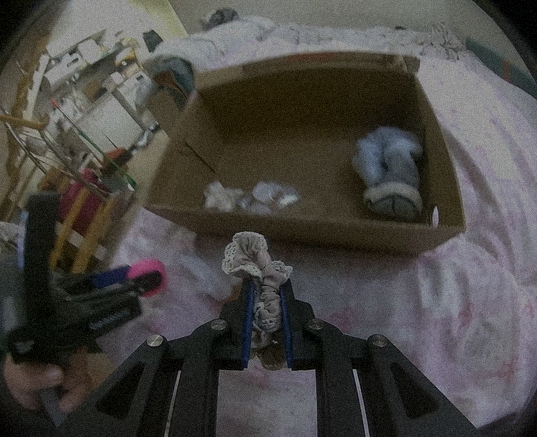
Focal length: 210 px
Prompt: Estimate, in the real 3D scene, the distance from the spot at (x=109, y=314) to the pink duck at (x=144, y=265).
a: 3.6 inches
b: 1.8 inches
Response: a

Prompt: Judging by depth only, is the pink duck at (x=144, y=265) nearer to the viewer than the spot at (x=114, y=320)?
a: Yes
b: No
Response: b

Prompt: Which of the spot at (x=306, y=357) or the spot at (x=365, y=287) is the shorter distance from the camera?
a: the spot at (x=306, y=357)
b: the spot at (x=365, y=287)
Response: a

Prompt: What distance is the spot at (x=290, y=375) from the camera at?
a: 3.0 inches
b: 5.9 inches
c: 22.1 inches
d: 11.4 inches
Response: b

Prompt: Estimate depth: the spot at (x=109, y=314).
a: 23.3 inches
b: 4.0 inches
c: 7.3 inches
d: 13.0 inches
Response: b

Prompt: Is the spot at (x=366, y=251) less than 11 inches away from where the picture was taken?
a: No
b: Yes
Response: b

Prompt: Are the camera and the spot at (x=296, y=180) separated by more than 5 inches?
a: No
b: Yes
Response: b

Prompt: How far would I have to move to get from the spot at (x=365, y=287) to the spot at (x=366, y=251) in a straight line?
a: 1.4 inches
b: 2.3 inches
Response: a

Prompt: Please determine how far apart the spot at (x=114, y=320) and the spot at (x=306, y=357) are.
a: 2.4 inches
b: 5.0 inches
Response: b

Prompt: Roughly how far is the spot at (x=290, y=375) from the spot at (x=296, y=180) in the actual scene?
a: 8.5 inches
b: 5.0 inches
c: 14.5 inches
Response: a

